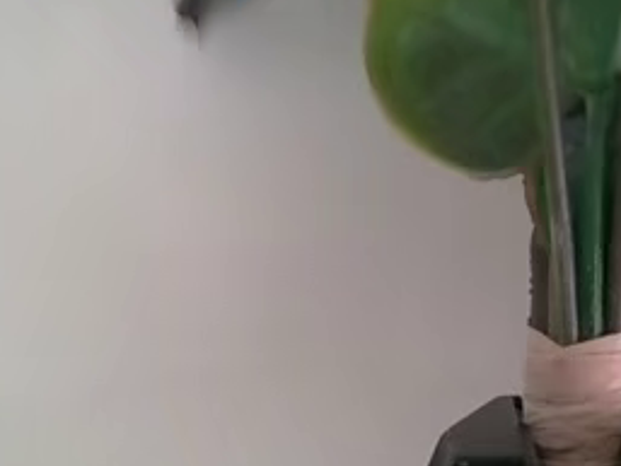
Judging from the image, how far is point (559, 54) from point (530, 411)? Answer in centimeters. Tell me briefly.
That's roughly 3.2 cm.

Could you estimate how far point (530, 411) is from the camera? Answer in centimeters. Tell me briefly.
About 8.5 cm from the camera.

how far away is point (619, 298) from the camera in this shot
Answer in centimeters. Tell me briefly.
I'd say 8.2 cm.

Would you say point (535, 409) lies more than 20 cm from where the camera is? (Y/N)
N

